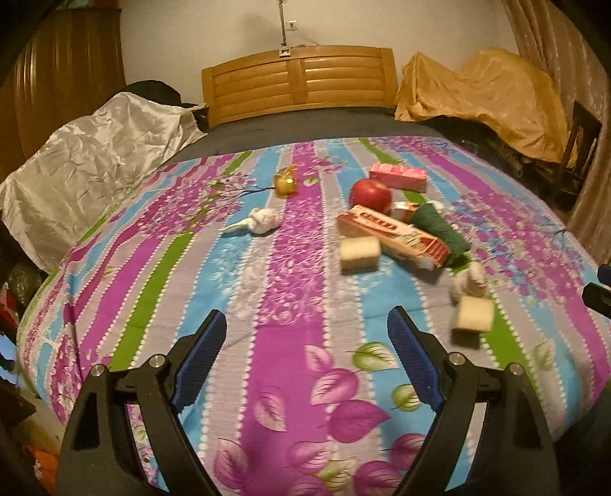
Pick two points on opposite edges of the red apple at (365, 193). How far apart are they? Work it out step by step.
True size ≈ 7.2 cm
Endpoints: (350, 190), (391, 199)
Size in pixels = √((391 − 350)² + (199 − 190)²) = 42 px
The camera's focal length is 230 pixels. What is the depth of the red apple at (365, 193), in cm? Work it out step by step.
Distance = focal length × true size ÷ size in pixels = 230 × 7.2 ÷ 42 = 39.4 cm
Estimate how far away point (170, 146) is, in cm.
115.5
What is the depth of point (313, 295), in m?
0.275
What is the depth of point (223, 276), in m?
0.315
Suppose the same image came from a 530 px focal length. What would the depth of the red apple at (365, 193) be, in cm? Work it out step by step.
Distance = focal length × true size ÷ size in pixels = 530 × 7.2 ÷ 42 = 90.9 cm
